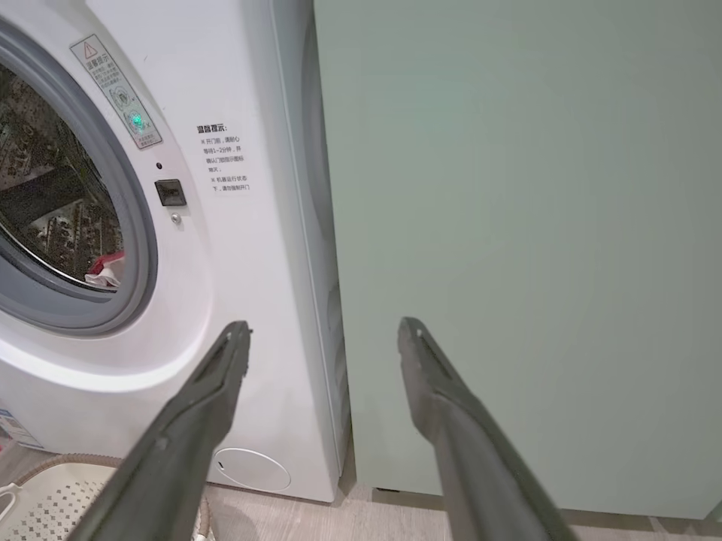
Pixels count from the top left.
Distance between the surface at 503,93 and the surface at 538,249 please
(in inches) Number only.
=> 4.4
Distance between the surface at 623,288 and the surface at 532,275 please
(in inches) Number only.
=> 2.6
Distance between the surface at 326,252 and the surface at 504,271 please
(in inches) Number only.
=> 5.5
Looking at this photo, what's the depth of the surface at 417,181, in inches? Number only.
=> 9.9
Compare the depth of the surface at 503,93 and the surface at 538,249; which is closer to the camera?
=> surface at 503,93
